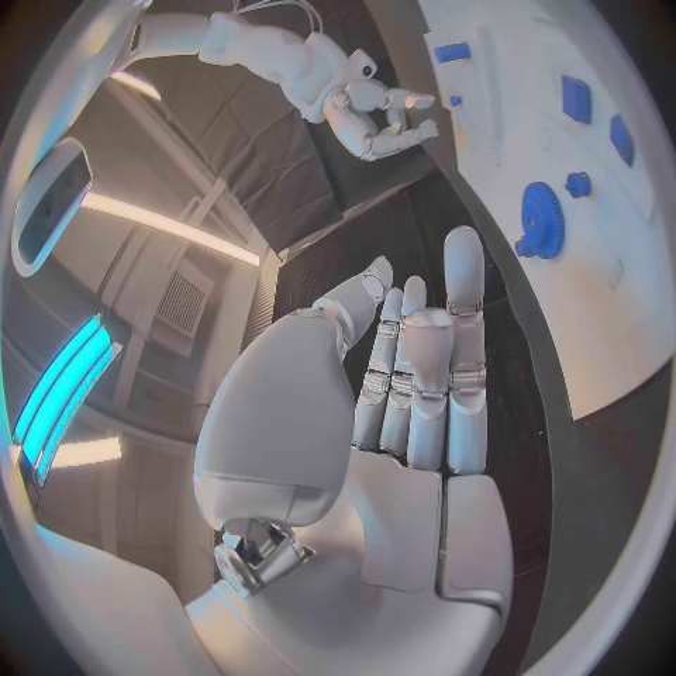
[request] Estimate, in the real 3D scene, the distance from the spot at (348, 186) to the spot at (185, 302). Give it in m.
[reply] The distance is about 1.779 meters.
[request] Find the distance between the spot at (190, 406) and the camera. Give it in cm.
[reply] Maybe 156.6 centimeters.
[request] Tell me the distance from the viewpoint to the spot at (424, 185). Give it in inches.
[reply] I'd say 39.5 inches.
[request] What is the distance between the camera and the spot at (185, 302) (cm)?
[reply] That's 156.9 centimeters.
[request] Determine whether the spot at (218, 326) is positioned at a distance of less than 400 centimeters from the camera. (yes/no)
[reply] Yes
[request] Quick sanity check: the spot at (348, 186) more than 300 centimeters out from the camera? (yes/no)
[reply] No
